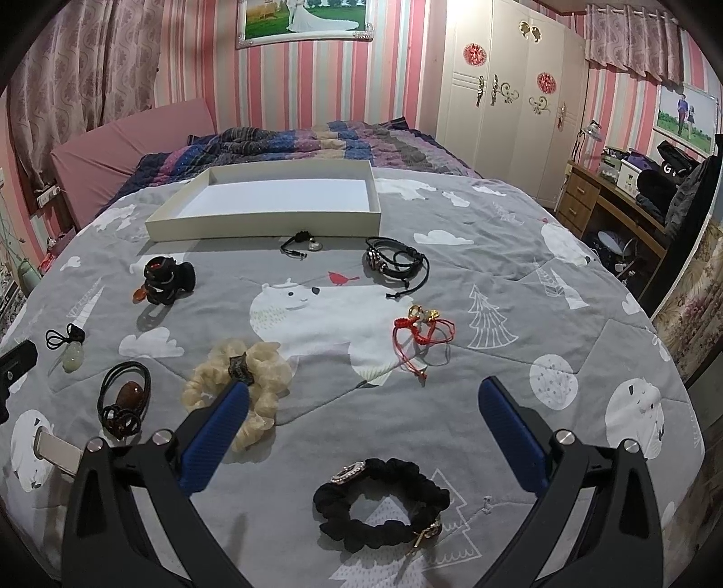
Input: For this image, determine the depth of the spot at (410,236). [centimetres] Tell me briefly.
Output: The estimated depth of the spot at (410,236) from the camera is 34.6 cm.
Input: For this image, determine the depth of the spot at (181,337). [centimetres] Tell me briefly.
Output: The estimated depth of the spot at (181,337) from the camera is 20.6 cm.
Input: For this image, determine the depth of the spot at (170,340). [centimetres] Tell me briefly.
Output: The estimated depth of the spot at (170,340) from the camera is 20.2 cm.
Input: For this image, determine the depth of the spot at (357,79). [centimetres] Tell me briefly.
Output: The estimated depth of the spot at (357,79) from the camera is 212.6 cm.
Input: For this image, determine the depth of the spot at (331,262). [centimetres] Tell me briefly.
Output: The estimated depth of the spot at (331,262) from the camera is 29.7 cm.
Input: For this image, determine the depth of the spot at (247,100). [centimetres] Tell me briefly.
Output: The estimated depth of the spot at (247,100) from the camera is 216.6 cm.
